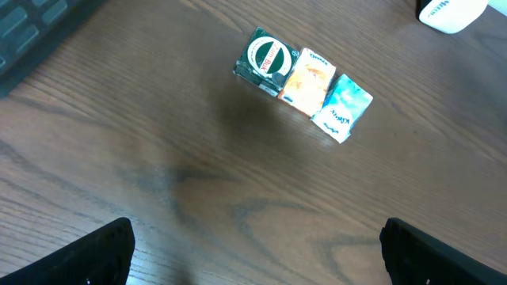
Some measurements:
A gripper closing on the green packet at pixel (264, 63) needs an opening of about 0.060m.
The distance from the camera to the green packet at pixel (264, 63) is 0.305m.
